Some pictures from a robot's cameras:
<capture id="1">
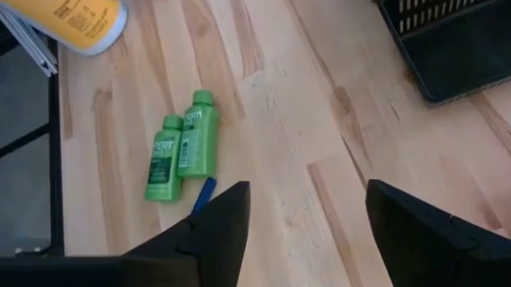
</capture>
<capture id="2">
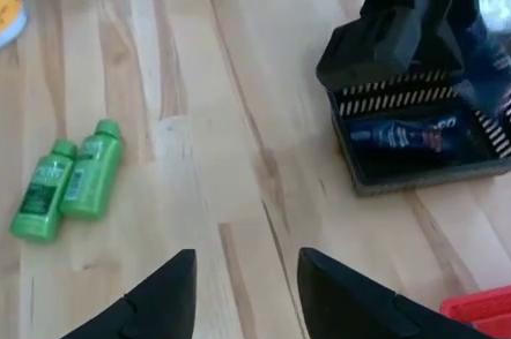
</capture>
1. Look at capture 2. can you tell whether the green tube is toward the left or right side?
Left.
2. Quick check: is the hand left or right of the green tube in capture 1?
Right.
